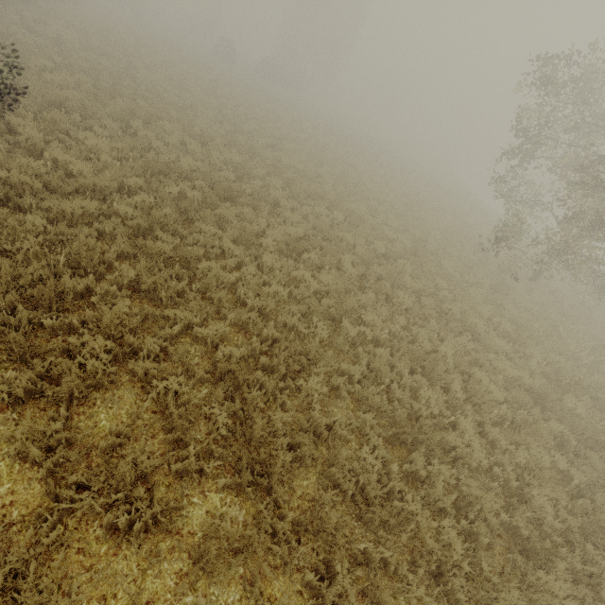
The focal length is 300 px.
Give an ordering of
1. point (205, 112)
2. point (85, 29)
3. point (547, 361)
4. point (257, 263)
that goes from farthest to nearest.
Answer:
1. point (85, 29)
2. point (205, 112)
3. point (547, 361)
4. point (257, 263)

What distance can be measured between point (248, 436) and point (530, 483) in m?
5.65

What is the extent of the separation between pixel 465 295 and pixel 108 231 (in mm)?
11207

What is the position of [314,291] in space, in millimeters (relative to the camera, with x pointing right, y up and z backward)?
(329, 303, -8422)

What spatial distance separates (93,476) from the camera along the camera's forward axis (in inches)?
134

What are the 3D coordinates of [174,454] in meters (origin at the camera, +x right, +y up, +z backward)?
(-1.75, -2.07, -4.12)

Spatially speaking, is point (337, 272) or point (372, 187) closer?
point (337, 272)

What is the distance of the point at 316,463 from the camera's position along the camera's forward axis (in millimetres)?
4758

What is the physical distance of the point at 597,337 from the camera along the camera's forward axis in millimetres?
13719

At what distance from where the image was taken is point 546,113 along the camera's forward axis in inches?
555

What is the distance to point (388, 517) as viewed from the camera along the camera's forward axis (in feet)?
13.4

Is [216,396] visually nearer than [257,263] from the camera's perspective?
Yes

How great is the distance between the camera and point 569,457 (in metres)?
7.16

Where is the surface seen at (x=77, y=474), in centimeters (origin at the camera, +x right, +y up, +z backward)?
(-267, -203, -358)

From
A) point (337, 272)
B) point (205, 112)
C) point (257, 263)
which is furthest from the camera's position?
point (205, 112)

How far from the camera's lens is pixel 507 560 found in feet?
15.8

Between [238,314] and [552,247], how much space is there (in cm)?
1396

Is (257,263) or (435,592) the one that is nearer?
(435,592)

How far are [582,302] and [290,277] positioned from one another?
1805 cm

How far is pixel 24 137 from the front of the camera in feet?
25.3

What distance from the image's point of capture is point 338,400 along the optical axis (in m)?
5.92
